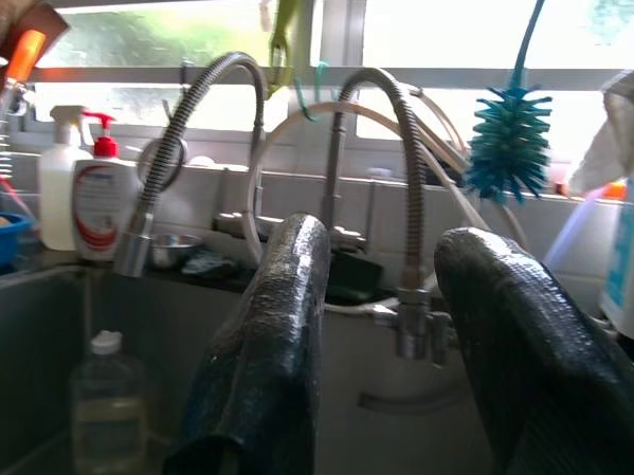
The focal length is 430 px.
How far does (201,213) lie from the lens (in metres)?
0.577

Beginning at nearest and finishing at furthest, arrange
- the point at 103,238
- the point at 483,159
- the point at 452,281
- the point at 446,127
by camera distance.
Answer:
the point at 452,281
the point at 483,159
the point at 446,127
the point at 103,238

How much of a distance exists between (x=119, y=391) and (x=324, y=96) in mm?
428

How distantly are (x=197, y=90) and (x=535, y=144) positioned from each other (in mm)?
274

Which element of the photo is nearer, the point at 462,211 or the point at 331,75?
the point at 462,211

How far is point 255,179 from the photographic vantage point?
0.490 metres

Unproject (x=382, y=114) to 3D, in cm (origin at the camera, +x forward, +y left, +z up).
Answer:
(42.9, -6.8, 12.6)

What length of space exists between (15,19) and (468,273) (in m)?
0.756

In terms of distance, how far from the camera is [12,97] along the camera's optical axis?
63.1cm

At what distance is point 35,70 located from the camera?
66.1 cm

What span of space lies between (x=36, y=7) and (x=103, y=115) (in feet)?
0.714

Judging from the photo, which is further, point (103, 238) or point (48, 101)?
point (48, 101)

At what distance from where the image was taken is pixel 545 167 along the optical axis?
0.298m

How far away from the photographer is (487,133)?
0.315 m

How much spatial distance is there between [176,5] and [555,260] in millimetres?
597

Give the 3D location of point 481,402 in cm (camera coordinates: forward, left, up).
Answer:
(7.4, -2.9, -2.9)

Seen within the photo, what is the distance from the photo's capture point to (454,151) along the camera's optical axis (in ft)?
1.153

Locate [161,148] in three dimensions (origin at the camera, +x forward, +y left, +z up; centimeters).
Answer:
(34.7, 12.7, 7.3)

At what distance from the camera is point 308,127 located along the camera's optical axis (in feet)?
1.679

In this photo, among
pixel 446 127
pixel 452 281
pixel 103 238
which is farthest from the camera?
pixel 103 238

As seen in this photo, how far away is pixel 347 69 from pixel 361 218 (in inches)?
7.14

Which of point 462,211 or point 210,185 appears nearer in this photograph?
point 462,211

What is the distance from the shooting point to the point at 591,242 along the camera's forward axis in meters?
0.407
